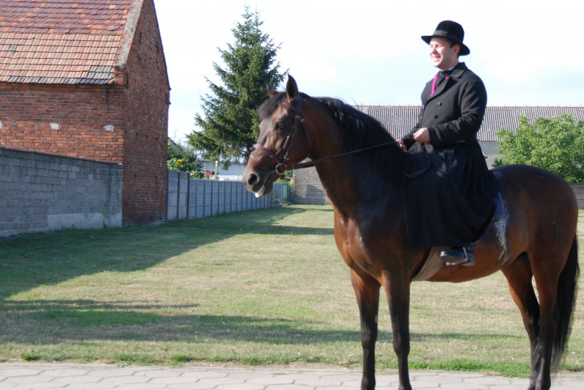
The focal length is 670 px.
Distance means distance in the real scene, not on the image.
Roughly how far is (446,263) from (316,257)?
11.8 m

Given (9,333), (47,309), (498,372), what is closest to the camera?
(498,372)

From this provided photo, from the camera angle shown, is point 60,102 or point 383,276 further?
point 60,102

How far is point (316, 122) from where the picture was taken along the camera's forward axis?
4.69 metres

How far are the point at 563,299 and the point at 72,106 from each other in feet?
64.5

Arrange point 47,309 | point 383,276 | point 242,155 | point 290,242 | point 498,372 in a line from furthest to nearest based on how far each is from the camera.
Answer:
point 242,155 > point 290,242 > point 47,309 > point 498,372 > point 383,276

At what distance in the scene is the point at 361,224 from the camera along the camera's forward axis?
4.66m

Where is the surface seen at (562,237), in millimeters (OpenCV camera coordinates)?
(2195, 342, 5353)

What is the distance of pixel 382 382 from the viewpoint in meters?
5.64

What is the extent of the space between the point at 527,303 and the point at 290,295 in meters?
5.43

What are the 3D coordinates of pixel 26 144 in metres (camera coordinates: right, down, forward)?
(-8.85, -1.67, 22.47)

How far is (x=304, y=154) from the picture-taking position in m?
4.59

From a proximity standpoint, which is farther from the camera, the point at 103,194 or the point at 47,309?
the point at 103,194

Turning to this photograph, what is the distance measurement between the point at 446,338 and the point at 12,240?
11.9 m

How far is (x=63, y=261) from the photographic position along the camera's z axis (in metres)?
13.9

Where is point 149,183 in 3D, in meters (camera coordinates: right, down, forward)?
(-5.37, -0.43, 25.27)

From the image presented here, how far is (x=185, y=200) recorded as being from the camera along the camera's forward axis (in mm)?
30206

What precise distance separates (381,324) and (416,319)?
2.49 ft

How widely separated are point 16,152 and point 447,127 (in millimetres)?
14212

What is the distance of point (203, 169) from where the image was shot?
218 feet

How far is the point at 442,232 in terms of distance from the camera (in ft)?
15.2

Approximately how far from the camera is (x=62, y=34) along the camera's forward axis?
925 inches

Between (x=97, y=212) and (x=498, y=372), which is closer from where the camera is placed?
(x=498, y=372)
